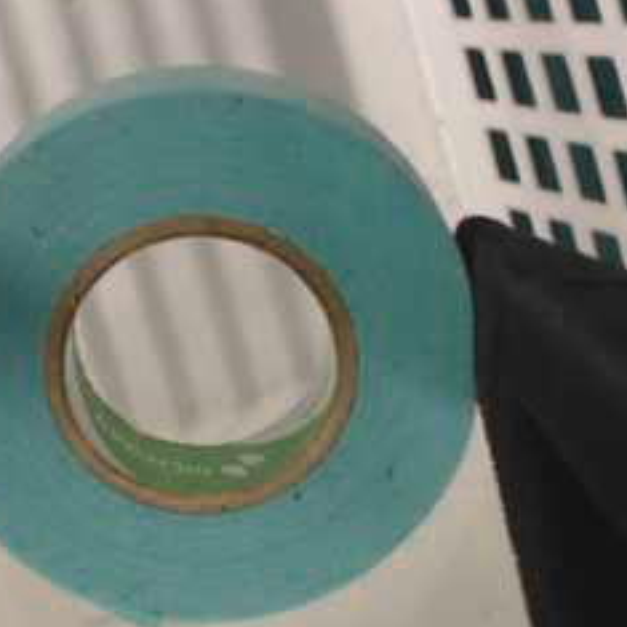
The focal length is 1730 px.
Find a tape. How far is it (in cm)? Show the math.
Position in the image: (158, 529)
Endpoints: (192, 67), (211, 619)
Size in the image = sqrt((211 - 192)^2 + (619 - 67)^2) = 552 px
Physical size ≈ 5.3 cm
Distance from the camera = focal length * physical size / size in the image = 1730 * 5.3 / 552 = 16.6 cm
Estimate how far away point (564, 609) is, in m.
0.13
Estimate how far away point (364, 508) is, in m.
0.16
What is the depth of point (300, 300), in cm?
33.8
